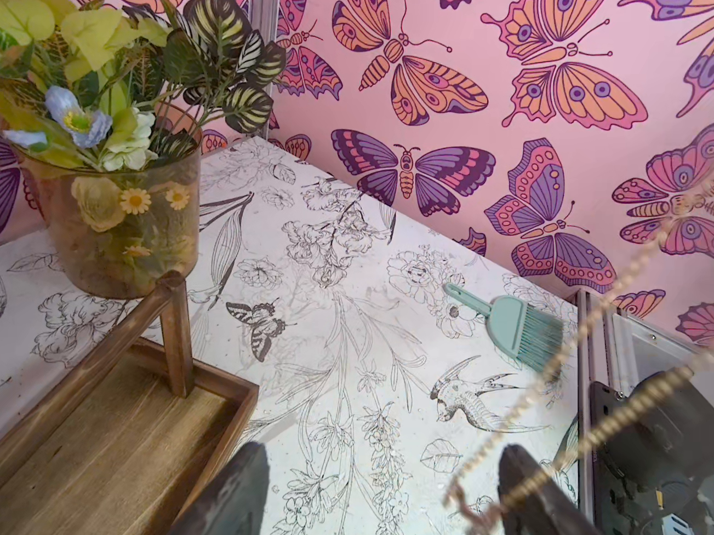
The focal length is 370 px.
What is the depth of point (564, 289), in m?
0.71
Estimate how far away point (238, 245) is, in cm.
53.9
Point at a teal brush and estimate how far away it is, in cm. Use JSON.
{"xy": [525, 329], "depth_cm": 56.6}
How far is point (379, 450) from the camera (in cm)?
38.5
